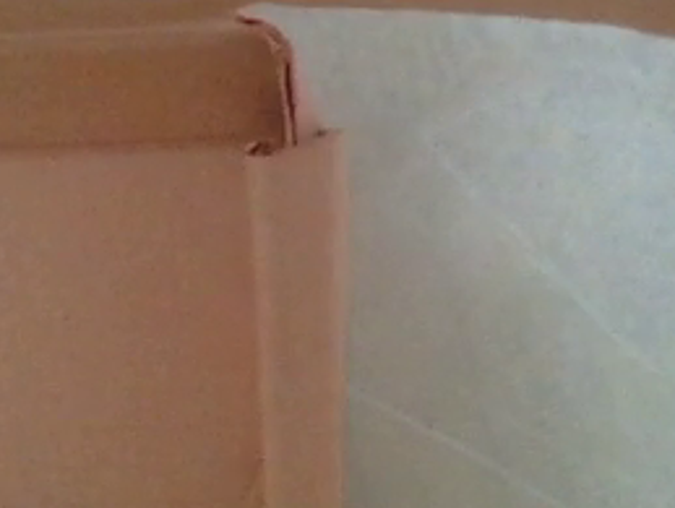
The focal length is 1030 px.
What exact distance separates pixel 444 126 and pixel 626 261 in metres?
0.025

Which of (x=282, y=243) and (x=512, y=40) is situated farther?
(x=512, y=40)

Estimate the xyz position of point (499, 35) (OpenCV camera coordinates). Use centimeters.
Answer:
(1.7, -2.4, 10.9)

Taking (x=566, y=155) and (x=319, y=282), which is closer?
(x=319, y=282)

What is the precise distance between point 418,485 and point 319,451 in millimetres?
47

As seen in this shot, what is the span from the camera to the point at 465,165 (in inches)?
4.38

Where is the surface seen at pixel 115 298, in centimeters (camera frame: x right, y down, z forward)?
(-2.4, 0.5, 11.1)

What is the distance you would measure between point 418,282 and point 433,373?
0.034 feet

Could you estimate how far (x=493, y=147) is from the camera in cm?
11.1

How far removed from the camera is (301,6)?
0.106 m

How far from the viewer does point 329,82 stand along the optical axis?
0.359 ft

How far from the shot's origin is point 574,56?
110 millimetres

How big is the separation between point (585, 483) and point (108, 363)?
5.4 centimetres

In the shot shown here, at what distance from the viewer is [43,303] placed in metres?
0.111

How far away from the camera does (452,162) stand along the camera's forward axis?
111 mm

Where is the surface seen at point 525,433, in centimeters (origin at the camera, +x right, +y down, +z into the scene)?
(2.1, 2.0, 11.5)

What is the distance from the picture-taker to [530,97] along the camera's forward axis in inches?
4.34

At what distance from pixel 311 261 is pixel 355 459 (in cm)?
5.1

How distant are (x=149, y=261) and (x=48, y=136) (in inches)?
0.68

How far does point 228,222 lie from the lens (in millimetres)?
109
